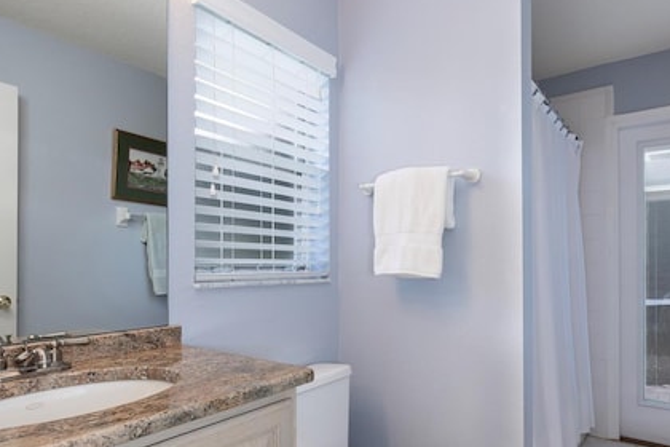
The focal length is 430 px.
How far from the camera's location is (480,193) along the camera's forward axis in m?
1.56

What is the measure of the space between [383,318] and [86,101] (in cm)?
125

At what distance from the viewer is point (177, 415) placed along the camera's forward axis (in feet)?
2.56

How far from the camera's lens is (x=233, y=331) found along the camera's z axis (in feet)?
5.15

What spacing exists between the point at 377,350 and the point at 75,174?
1230 millimetres

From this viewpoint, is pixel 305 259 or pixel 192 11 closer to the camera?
pixel 192 11

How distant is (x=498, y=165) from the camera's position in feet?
5.01

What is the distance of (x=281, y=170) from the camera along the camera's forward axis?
1818 millimetres

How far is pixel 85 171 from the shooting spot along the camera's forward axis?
1.32m

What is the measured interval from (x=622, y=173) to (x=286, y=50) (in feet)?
7.18

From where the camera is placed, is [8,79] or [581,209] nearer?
[8,79]

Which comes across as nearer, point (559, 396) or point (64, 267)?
point (64, 267)

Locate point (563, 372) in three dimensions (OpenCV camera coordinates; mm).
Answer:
(1098, 716, 1907)

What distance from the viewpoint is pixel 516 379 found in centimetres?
142

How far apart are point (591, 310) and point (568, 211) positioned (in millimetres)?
832

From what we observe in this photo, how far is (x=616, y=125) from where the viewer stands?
8.71 feet

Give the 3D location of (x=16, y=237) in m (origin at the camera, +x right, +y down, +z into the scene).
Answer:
(-0.78, 0.04, 1.18)

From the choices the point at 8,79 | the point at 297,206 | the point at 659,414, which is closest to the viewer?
the point at 8,79

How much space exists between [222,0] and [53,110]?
69cm

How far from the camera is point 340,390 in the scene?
160cm

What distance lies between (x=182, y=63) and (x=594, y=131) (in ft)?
8.16

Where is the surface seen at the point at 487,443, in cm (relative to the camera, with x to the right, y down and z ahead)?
(56, 80, 146)

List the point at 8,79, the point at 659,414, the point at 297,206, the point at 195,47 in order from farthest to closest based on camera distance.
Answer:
the point at 659,414 > the point at 297,206 > the point at 195,47 > the point at 8,79
